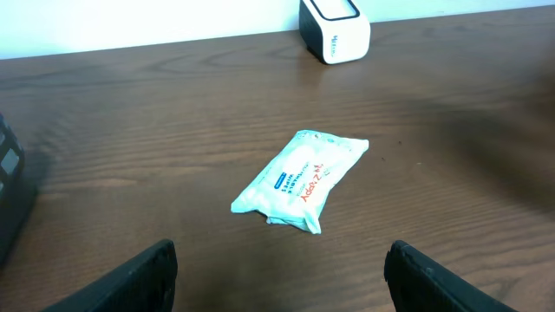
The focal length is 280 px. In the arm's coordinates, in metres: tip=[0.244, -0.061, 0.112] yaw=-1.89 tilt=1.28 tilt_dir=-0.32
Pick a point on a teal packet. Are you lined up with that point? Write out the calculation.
Teal packet: pixel (286, 193)
Where the gripper would land if lowered straight down: below the picture
Gap right in the picture ≈ 0.009 m
Gap up in the picture ≈ 0.110 m
Picture right, in the arm's axes = (cos(yaw), sin(yaw)) = (cos(-1.89), sin(-1.89)) = (-0.314, -0.949)
Picture up, in the arm's axes = (-sin(yaw), cos(yaw)) = (0.949, -0.314)
Move = gap right × picture right + gap up × picture up = 0.009 × (-0.314, -0.949) + 0.110 × (0.949, -0.314) = (0.102, -0.043) m
Goal = tip + move = (0.244, -0.061) + (0.102, -0.043) = (0.346, -0.104) m
Length of the move = √(0.102² + (-0.043)²) = 0.111 m
Lined up (within 0.02 m)? 0.111 ≥ 0.02, so no
